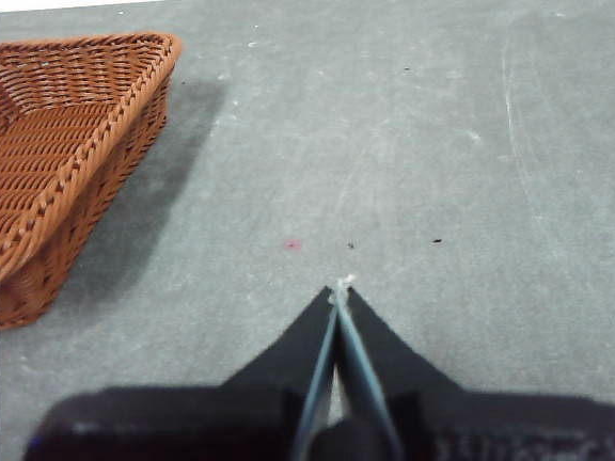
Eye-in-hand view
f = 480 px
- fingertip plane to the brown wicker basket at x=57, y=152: 26 cm
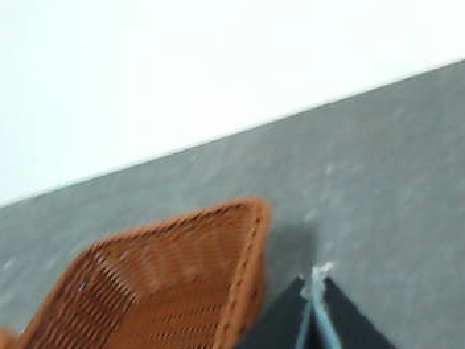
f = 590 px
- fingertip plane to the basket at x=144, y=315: 33 cm
